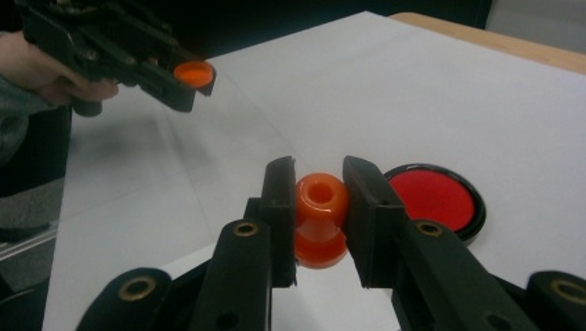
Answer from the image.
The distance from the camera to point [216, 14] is 536 mm.
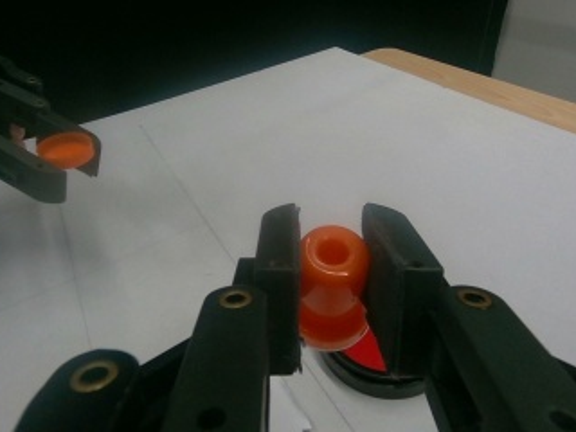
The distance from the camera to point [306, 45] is 742 mm.
